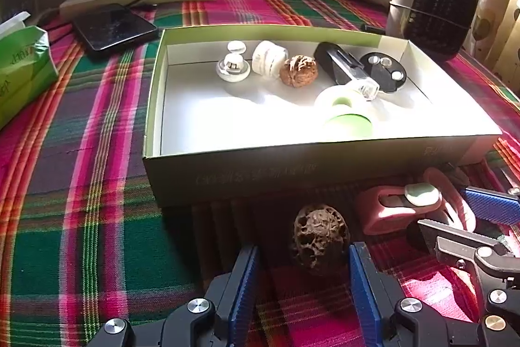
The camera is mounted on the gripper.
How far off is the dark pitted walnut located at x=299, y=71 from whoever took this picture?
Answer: 8 inches.
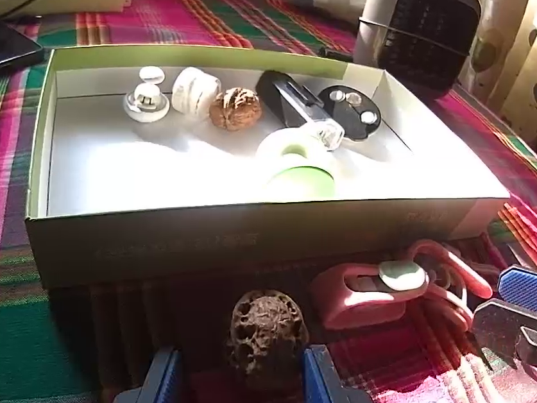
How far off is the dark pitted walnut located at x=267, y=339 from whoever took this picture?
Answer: 5 inches.
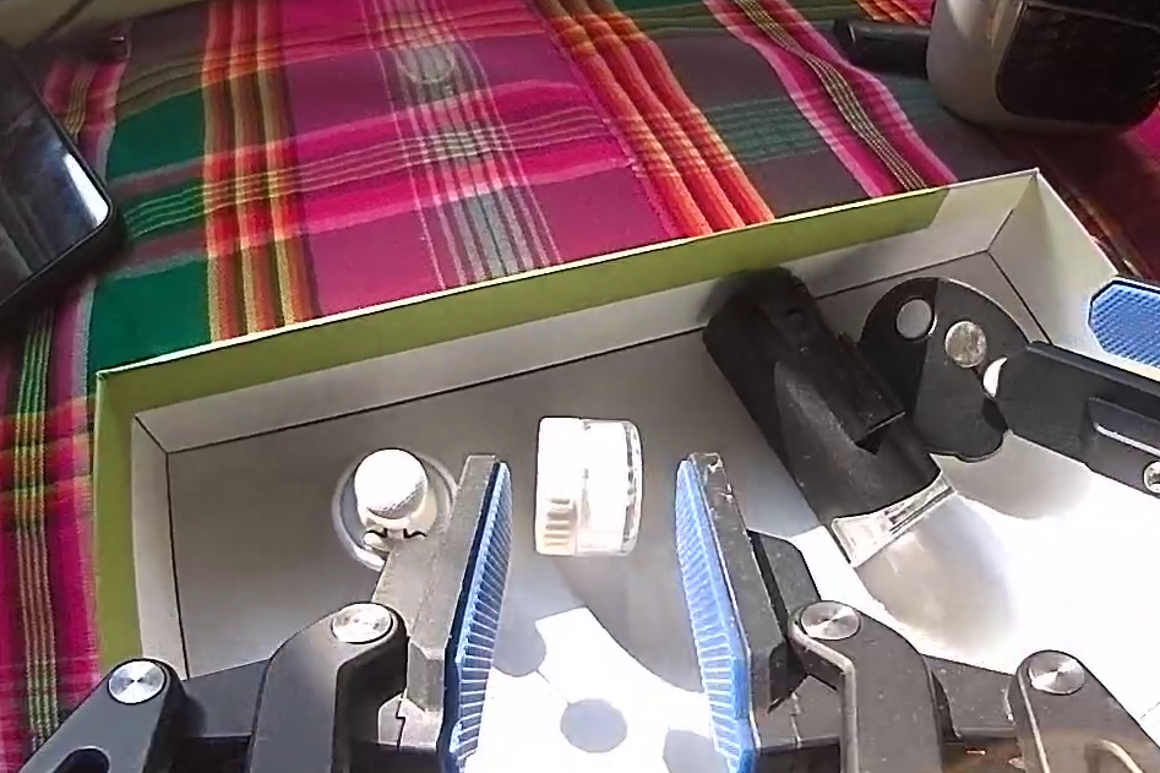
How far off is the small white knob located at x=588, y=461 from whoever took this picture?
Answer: 5 inches.
